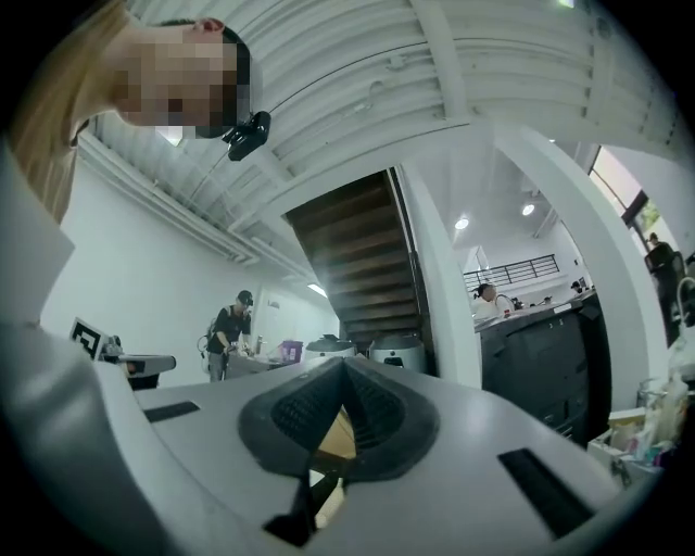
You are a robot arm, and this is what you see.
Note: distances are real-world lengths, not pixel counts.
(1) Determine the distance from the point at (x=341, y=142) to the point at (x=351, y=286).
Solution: 178.8cm
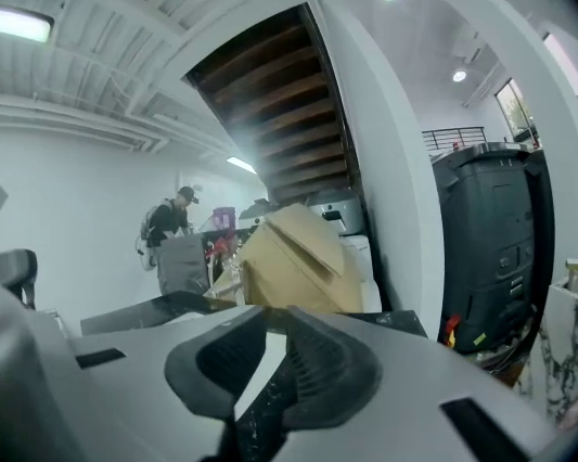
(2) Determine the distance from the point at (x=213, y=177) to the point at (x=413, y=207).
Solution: 359.1cm
